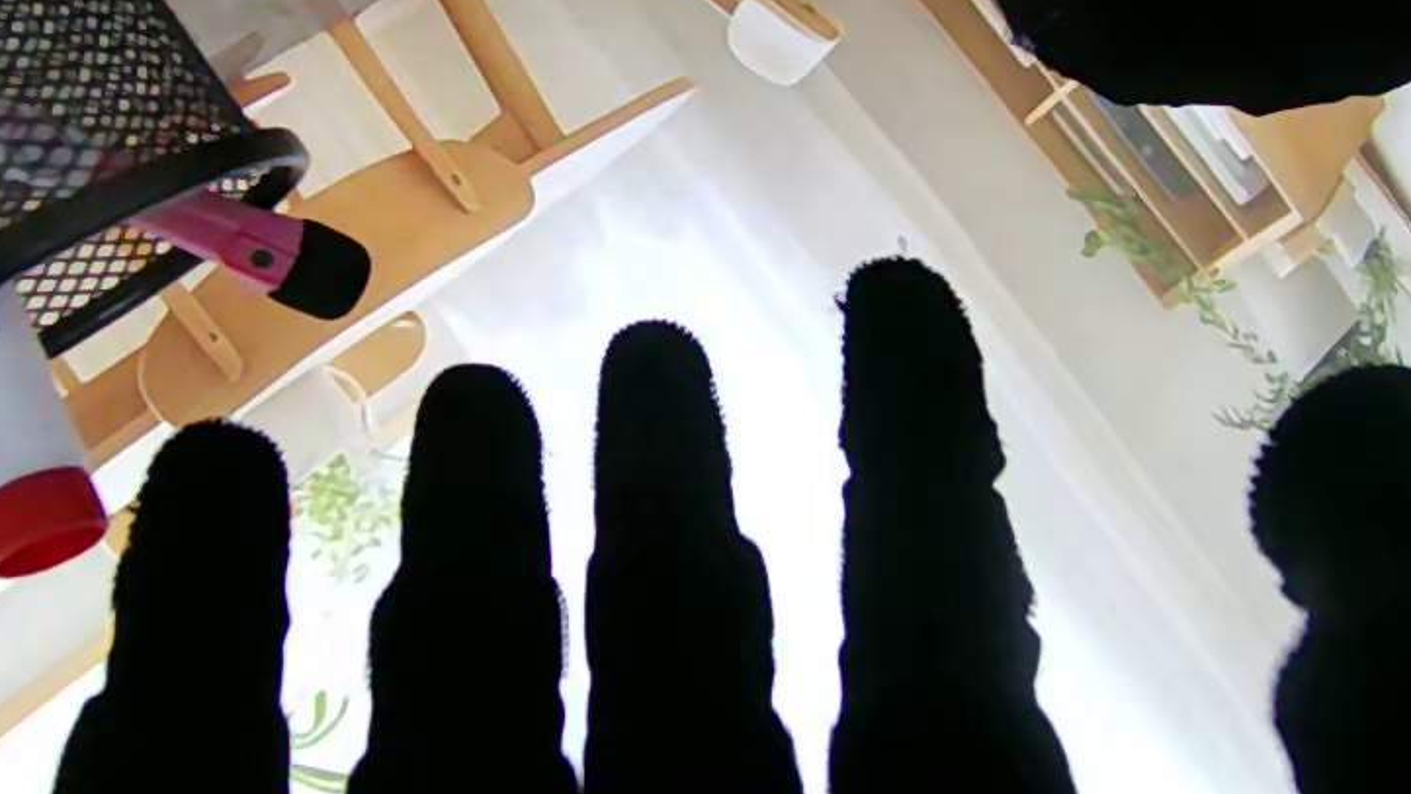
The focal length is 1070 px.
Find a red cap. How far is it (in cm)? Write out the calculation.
Pixel: (42, 515)
Opposite edges: (18, 477), (55, 564)
Size in the image = sqrt((55 - 18)^2 + (564 - 477)^2) = 95 px
True size: about 1.1 cm
Depth = focal length * true size / size in the image = 1070 * 1.1 / 95 = 12.4 cm
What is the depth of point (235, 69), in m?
0.445
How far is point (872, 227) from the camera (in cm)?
50.2
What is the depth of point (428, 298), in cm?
44.8
